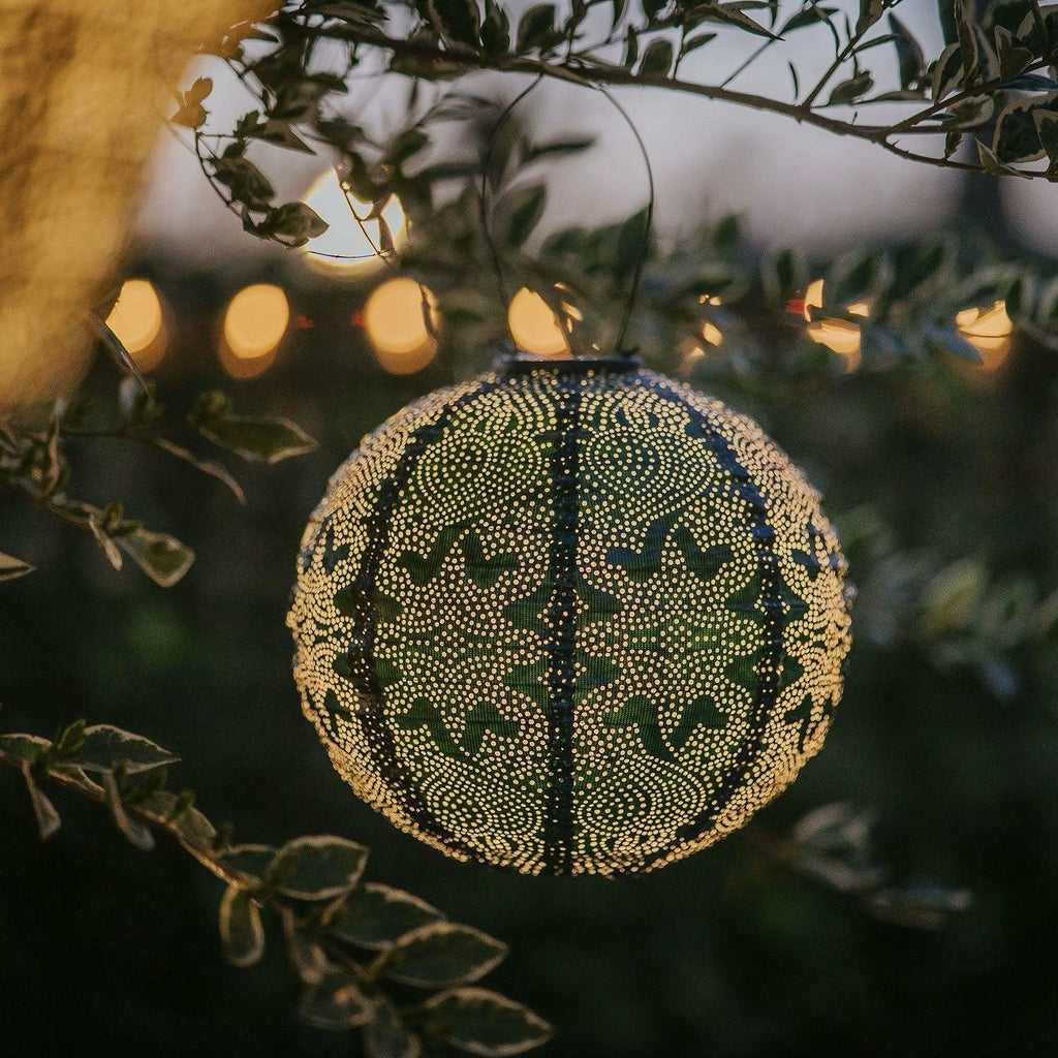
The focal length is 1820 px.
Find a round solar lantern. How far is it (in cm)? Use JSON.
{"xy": [568, 618], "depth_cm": 91.7}
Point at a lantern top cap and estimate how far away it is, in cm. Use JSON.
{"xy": [567, 364], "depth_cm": 99.5}
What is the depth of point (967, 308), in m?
1.289
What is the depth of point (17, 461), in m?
1.030
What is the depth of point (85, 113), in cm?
91.2
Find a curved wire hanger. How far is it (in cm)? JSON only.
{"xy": [646, 225], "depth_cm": 105.8}
